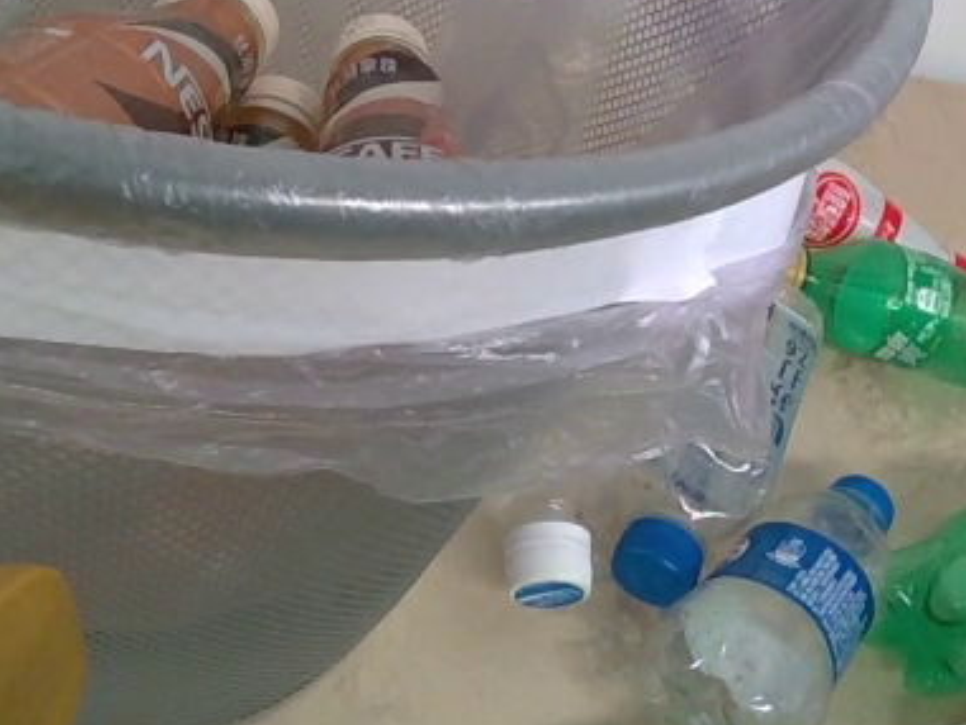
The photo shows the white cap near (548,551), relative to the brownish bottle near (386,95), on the right.
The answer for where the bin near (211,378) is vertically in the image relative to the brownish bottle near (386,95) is down.
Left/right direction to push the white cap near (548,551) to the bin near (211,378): left.
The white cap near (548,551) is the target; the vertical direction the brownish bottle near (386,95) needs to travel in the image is down.
